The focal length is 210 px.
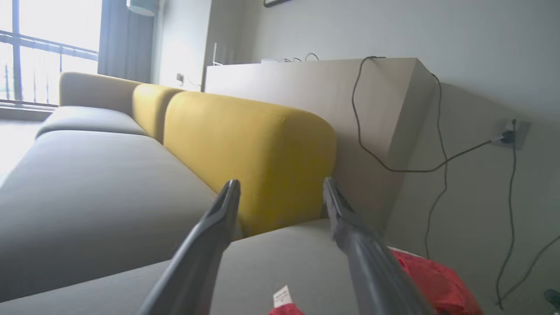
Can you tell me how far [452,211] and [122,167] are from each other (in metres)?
1.181

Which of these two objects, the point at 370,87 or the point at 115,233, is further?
the point at 370,87

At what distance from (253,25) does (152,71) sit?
201.9 cm

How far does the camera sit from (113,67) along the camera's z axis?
9.177 feet

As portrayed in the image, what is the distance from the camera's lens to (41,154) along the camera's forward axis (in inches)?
28.59

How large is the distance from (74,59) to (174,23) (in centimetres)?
162.4

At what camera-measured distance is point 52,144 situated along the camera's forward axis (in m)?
0.836

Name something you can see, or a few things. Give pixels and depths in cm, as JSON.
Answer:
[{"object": "yellow backrest", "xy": [244, 148], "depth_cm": 70.2}, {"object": "garment", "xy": [282, 297], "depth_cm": 28.6}]

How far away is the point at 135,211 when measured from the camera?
514mm

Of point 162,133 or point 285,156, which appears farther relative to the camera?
point 162,133

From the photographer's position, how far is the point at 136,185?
634 mm

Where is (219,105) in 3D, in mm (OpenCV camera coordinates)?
(-254, -258, 890)

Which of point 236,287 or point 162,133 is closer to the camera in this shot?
point 236,287

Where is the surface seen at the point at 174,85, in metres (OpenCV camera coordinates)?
(-1.113, -0.863, 2.225)

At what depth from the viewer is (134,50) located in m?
2.884

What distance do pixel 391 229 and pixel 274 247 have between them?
674mm

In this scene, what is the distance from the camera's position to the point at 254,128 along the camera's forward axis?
679mm

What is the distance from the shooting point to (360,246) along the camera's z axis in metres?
0.070
